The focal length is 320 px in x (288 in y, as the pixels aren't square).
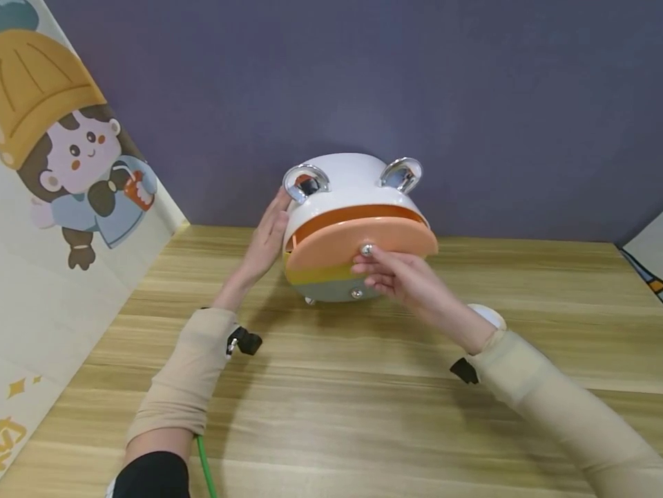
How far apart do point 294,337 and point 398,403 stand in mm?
200

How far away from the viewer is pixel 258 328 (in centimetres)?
56.7

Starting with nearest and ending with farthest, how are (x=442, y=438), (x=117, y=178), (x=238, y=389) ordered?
(x=442, y=438), (x=238, y=389), (x=117, y=178)

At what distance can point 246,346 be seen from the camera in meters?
0.465

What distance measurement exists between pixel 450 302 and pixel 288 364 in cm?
29.3

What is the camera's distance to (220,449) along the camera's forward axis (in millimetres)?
429

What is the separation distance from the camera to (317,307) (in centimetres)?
60.0

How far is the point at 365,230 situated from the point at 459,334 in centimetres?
17.6

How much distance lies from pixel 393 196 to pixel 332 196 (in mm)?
89

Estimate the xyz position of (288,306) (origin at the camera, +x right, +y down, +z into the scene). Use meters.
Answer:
(-0.081, 0.119, 0.604)

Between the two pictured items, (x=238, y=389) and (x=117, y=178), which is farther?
(x=117, y=178)

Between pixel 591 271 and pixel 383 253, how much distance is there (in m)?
0.528

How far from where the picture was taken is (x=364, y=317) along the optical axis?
1.915 ft

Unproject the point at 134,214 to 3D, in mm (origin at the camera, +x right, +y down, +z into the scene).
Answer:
(-374, -72, 614)

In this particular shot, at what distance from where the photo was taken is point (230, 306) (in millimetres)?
438

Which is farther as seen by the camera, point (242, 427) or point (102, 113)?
point (102, 113)

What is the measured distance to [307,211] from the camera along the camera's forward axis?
0.457 meters

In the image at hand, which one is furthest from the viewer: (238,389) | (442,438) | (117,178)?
(117,178)

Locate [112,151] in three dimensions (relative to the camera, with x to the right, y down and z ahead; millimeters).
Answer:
(-370, -183, 546)

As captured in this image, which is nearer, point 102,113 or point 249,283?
point 249,283

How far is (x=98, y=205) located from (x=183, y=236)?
225 mm

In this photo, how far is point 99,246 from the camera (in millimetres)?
533

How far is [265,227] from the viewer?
482 mm
